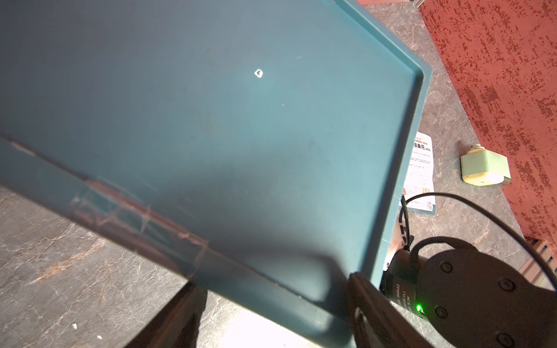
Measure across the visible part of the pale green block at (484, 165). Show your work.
Physical span: about 8.3 cm
Edge pixels: (484, 147), (486, 185)
Apparent span = sqrt((486 - 484)^2 + (185 - 147)^2) = 38 px
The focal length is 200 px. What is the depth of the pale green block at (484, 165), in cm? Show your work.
Depth = focal length * physical span / apparent span = 200 * 8.3 / 38 = 43.7 cm
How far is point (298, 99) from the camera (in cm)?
11.7
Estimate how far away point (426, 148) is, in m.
0.458
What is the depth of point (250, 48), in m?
0.113
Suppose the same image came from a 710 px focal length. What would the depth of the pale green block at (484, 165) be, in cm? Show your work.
Depth = focal length * physical span / apparent span = 710 * 8.3 / 38 = 155.1 cm
